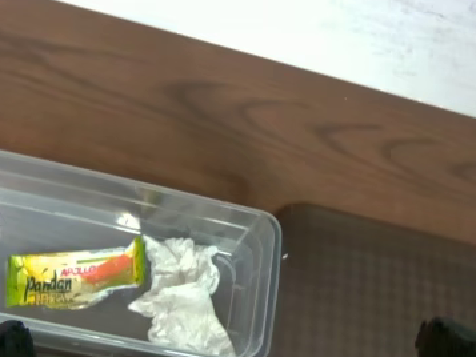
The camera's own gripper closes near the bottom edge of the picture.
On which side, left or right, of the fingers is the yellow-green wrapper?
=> left
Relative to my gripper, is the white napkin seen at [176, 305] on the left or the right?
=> left
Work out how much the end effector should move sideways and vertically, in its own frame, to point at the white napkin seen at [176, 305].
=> left 42 millimeters, down 200 millimeters
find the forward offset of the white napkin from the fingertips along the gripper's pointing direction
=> 239 millimeters
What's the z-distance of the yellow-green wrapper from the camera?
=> 413 millimeters
